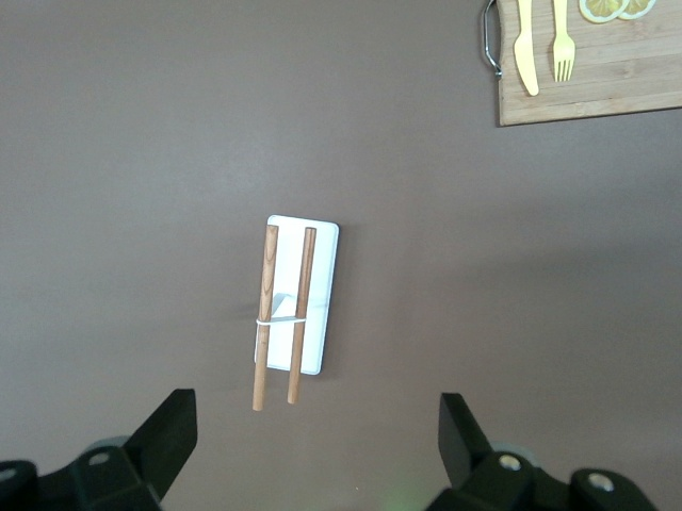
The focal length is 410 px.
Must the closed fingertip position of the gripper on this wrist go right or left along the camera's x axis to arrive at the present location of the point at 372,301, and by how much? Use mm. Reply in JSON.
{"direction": "right", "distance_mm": 53}

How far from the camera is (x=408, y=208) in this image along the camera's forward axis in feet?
1.956

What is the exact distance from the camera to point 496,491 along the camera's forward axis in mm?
98

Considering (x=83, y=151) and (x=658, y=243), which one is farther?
(x=83, y=151)

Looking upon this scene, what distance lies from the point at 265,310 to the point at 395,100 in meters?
0.335

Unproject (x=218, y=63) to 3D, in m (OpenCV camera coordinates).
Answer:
(-0.177, -0.278, 0.580)

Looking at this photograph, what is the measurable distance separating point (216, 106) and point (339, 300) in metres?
0.335

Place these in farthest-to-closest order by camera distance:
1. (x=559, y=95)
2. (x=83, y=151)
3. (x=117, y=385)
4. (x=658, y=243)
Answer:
(x=117, y=385)
(x=83, y=151)
(x=658, y=243)
(x=559, y=95)

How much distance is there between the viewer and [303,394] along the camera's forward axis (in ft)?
2.173

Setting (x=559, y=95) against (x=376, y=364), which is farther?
(x=376, y=364)

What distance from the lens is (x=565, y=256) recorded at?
59.0 centimetres

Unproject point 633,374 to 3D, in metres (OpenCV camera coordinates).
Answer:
(0.432, 0.171, 0.612)

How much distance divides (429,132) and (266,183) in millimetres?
244

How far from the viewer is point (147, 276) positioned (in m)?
0.647

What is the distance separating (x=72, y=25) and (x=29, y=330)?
48.2cm

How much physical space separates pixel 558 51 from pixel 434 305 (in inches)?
14.78

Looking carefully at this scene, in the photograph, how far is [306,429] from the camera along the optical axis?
67.4cm

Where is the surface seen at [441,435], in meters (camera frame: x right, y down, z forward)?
(0.036, 0.065, 0.151)

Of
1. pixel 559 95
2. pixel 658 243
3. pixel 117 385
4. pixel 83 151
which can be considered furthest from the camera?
pixel 117 385

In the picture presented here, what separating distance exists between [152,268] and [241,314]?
15.6 centimetres

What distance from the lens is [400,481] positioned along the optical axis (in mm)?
676

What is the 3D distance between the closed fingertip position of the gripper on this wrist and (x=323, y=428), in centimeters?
54.9

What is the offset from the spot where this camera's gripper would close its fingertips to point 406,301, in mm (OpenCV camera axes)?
(104, 0, 456)

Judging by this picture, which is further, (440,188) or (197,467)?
(197,467)

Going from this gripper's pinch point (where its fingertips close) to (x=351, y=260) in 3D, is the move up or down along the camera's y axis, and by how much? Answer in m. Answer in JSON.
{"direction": "up", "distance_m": 0.062}

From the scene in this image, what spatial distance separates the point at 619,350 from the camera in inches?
23.91

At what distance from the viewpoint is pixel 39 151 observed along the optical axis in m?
0.623
